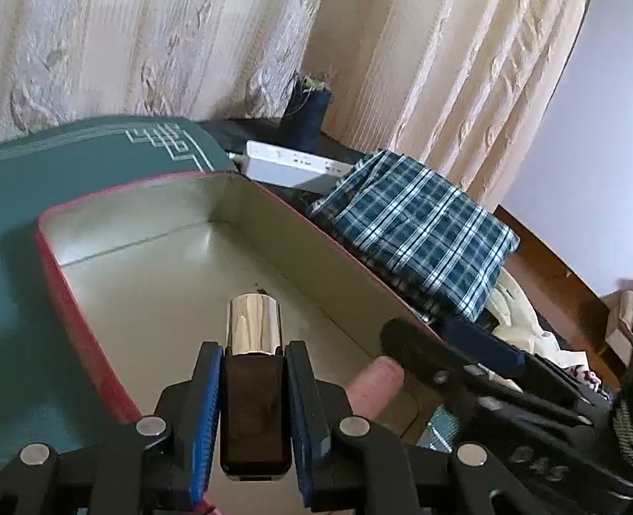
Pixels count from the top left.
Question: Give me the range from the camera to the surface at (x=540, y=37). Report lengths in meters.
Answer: 0.832 meters

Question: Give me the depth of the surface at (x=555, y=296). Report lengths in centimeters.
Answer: 211.9 centimeters

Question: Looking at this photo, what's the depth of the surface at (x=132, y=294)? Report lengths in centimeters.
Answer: 25.1 centimeters

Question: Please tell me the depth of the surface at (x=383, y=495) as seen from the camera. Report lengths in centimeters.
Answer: 6.2 centimeters

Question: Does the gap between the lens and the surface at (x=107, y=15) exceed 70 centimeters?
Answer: No

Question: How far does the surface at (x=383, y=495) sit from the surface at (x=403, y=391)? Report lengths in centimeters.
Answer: 20.4 centimeters

